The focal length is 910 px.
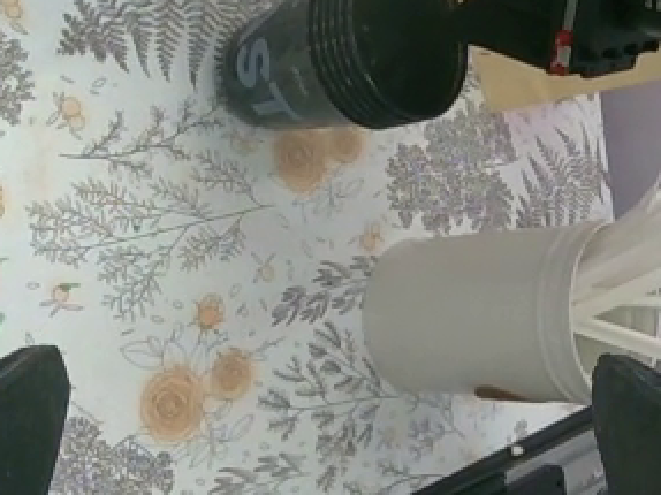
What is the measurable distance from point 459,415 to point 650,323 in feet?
0.540

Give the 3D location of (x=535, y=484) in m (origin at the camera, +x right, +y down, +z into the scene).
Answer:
(0.161, 0.186, 0.705)

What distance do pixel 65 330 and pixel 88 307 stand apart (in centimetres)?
1.7

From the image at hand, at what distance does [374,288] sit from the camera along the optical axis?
59.1 cm

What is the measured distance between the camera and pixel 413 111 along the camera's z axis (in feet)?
1.469

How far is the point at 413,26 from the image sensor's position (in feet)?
1.460

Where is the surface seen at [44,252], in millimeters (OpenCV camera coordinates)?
(-139, 2, 442)

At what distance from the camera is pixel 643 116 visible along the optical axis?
0.832 meters

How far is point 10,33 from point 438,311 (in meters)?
0.285

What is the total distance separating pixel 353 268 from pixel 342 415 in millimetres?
94

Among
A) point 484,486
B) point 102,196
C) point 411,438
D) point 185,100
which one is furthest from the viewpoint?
point 484,486

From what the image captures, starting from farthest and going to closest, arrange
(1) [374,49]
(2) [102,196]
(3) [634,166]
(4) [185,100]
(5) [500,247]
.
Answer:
(3) [634,166] → (5) [500,247] → (4) [185,100] → (2) [102,196] → (1) [374,49]

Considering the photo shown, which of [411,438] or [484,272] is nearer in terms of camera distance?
[484,272]

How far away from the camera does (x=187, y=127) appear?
1.654 ft

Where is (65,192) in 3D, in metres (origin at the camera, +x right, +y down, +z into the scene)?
(-0.132, -0.027, 0.451)

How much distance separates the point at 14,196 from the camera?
433mm

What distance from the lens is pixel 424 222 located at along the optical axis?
2.097 ft

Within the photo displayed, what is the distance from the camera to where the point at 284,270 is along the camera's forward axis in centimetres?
54.6

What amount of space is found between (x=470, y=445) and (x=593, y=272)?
210 millimetres

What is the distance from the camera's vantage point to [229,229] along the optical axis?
1.705ft

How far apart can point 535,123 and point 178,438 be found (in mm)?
410

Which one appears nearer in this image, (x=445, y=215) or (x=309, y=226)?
(x=309, y=226)

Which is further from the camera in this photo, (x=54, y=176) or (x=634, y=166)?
(x=634, y=166)
